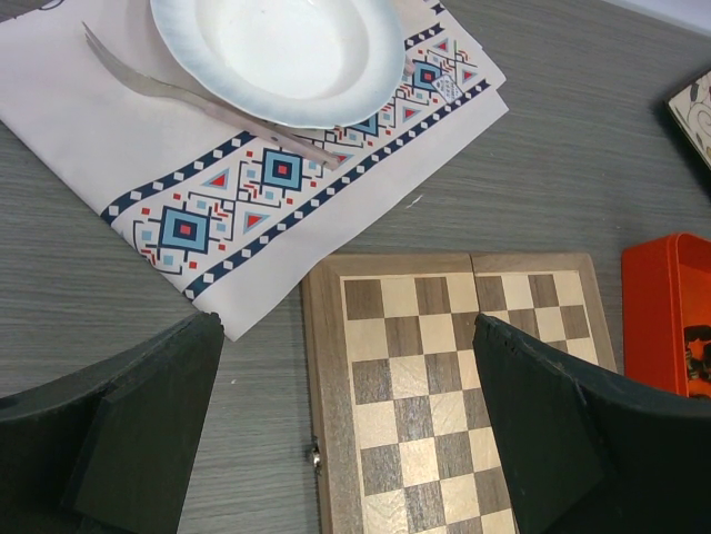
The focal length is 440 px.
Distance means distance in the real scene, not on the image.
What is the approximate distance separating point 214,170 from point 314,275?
0.114 m

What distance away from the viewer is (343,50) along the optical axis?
1.293 feet

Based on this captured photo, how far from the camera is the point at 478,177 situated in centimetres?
43.2

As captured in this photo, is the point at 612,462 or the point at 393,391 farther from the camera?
the point at 393,391

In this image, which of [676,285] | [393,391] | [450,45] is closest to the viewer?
[393,391]

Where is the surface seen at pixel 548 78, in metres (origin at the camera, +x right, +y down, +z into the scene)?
(0.224, -0.223, 0.506)

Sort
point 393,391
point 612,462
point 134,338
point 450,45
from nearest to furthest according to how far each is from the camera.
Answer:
point 612,462 → point 134,338 → point 393,391 → point 450,45

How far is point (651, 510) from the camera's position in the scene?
2.60 inches

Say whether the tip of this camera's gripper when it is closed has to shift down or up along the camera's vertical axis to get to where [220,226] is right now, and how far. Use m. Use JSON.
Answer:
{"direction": "up", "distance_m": 0.050}

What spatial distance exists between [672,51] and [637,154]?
0.702ft

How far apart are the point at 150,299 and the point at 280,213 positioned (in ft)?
0.378

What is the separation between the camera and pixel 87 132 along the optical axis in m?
0.310

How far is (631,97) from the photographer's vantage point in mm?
553

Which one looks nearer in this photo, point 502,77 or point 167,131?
point 167,131

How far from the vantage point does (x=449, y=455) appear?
12.79 inches

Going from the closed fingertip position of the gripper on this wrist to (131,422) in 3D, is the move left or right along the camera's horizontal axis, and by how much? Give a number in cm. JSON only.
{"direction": "left", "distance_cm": 4.3}

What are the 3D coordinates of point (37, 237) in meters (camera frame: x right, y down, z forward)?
(-0.214, -0.021, 0.289)

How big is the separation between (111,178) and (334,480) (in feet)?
0.856

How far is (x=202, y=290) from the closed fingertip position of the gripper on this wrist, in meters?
0.184

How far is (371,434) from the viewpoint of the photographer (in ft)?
1.017

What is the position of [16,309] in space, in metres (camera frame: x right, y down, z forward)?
(-0.218, 0.026, 0.276)

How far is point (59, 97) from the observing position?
0.309m

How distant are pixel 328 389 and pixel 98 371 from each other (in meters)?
0.228

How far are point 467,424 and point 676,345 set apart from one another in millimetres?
222

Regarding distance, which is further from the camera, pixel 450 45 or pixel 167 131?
pixel 450 45

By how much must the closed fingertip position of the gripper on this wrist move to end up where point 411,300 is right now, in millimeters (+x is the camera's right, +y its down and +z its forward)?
(47, 7, 196)

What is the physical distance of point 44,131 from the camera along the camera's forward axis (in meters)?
0.299
